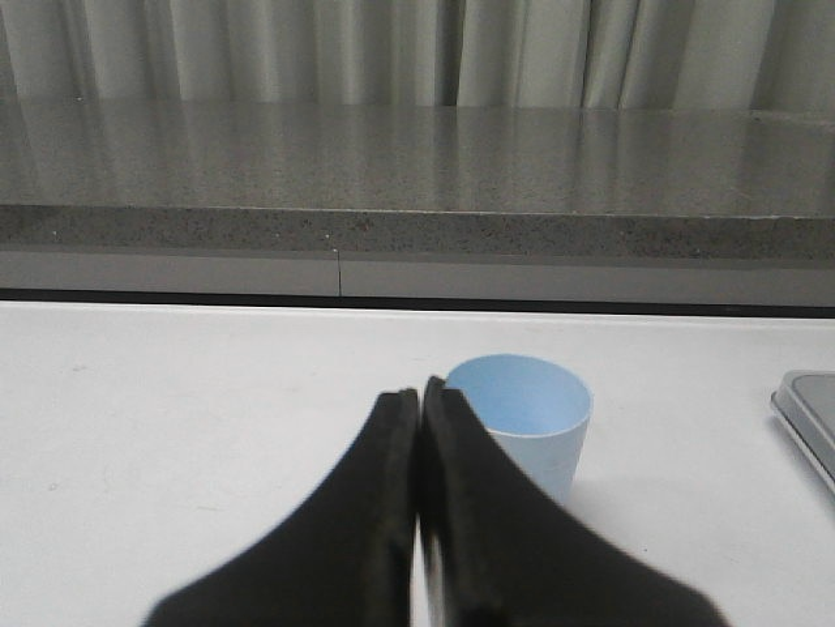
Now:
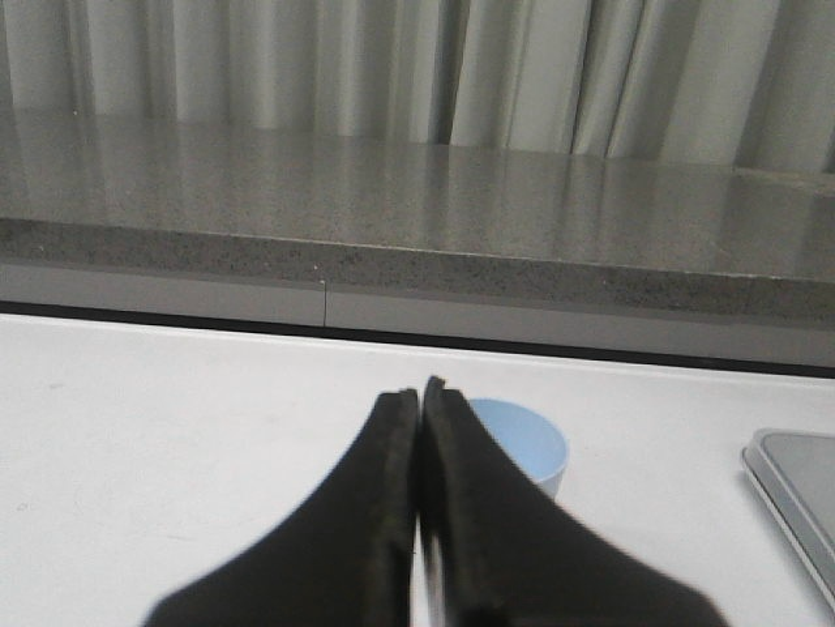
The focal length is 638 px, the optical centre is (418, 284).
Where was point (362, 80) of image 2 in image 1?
[363, 46]
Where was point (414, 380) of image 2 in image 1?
[433, 344]
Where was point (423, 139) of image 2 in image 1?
[429, 102]
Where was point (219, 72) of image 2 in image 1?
[219, 48]
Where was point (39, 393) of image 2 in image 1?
[63, 376]
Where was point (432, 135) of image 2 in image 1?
[438, 98]
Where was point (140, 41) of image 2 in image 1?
[137, 21]
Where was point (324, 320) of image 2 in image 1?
[339, 290]
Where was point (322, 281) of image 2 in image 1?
[335, 249]
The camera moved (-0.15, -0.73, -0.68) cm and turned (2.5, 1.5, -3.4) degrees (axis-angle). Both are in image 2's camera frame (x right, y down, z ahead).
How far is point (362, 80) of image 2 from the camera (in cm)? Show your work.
Match in image 1: (363, 46)
Lens distortion: small
Without the rotation = (363, 46) rotated by (-2.5, -1.5, 3.4) degrees = (360, 73)
Parallax in y = 73 - 80 = -7 px, too small to triangulate
Estimated depth ≈ 110.5 cm
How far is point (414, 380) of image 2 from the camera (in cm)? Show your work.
Match in image 1: (433, 344)
Lens distortion: small
Without the rotation = (433, 344) rotated by (-2.5, -1.5, 3.4) degrees = (412, 372)
Parallax in y = 372 - 380 = -8 px, too small to triangulate
Estimated depth ≈ 53.4 cm
